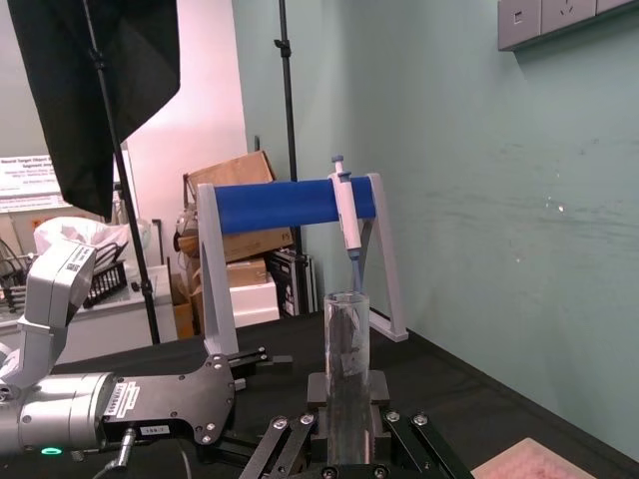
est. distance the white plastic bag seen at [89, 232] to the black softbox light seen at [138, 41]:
0.627 meters
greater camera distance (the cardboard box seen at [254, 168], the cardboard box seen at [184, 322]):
The cardboard box seen at [184, 322]
